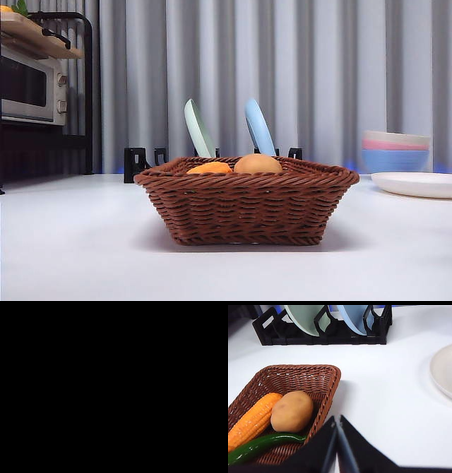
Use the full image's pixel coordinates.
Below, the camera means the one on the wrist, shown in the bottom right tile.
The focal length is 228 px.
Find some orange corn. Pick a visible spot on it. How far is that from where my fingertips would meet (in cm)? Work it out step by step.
Where the fingertips would meet: pixel (339, 432), depth ≈ 12.3 cm
Orange corn: pixel (253, 420), depth ≈ 39.7 cm
Ahead = object depth - fingertip depth = 39.7 - 12.3 = 27.4 cm
Right of the fingertips ≈ -14.7 cm
Down from the fingertips ≈ 4.6 cm
Straight-line distance = √(ahead² + right² + down²) = √(27.4² + (-14.7)² + 4.6²) = 31.4 cm
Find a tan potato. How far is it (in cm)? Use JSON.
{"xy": [292, 411], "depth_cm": 38.0}
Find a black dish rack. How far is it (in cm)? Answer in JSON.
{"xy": [343, 336], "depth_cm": 63.9}
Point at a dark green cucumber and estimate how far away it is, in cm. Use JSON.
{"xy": [255, 449], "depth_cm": 36.5}
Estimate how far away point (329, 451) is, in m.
0.092
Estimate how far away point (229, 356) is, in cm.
72.5
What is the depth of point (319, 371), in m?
0.470
